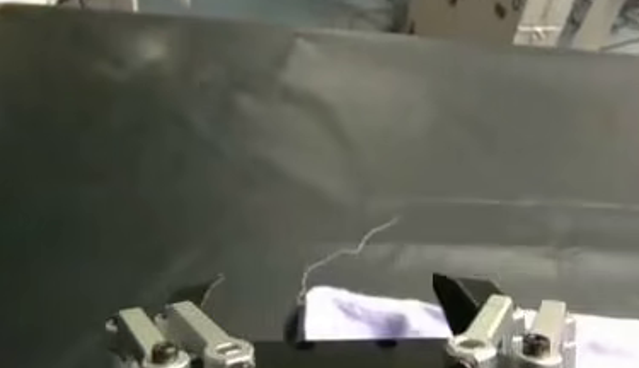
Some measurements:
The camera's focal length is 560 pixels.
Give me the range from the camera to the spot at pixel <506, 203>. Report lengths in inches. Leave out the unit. 12.2
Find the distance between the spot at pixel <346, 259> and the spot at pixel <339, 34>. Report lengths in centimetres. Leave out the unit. 20.6
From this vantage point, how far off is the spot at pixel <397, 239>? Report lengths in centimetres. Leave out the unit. 28.1
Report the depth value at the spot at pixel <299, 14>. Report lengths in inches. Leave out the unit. 81.8
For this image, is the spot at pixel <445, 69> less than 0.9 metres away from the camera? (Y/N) Y
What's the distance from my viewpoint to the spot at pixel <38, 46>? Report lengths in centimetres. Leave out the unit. 35.3
